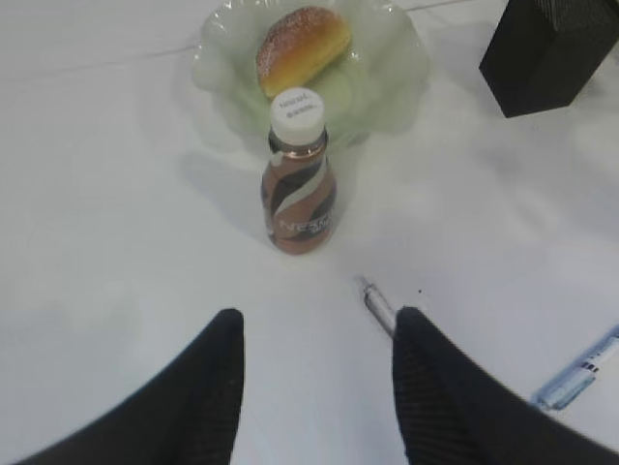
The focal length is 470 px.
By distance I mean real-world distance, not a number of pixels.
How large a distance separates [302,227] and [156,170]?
0.172m

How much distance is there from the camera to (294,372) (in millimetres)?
365

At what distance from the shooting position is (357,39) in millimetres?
495

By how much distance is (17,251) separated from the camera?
40.6 cm

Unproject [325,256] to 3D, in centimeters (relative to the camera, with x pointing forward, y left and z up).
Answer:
(40.8, -1.3, -3.4)

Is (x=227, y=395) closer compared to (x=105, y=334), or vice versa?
(x=227, y=395)

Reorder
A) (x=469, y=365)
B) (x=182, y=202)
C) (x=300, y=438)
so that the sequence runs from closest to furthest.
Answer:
(x=469, y=365)
(x=300, y=438)
(x=182, y=202)

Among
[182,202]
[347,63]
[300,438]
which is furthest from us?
[347,63]

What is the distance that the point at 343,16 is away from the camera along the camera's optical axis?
491mm

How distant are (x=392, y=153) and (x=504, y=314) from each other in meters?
0.175

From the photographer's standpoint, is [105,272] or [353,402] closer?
[353,402]

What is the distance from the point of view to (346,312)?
38.6 cm

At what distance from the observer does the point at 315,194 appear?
1.070 feet

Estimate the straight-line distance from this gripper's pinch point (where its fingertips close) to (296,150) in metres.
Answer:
0.182

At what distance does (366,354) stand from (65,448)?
325 millimetres

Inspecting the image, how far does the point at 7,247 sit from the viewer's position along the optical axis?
0.407m

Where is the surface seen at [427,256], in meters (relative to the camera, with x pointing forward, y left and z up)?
(0.411, -0.100, -0.034)

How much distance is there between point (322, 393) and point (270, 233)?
0.129 metres

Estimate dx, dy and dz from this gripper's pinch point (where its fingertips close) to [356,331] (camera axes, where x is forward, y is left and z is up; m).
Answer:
(0.259, -0.034, -0.060)

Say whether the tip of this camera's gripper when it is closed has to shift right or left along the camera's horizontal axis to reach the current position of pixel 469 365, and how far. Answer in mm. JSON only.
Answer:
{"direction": "right", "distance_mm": 28}

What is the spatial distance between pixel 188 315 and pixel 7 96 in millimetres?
301

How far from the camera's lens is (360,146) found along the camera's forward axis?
1.517 feet

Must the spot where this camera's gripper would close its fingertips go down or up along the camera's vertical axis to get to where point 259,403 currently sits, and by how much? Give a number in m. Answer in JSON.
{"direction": "down", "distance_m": 0.106}

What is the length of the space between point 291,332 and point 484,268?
172 mm

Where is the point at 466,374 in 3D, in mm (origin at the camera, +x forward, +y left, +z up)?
(87, -28, -28)

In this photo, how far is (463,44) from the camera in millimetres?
526

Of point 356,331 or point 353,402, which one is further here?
point 356,331
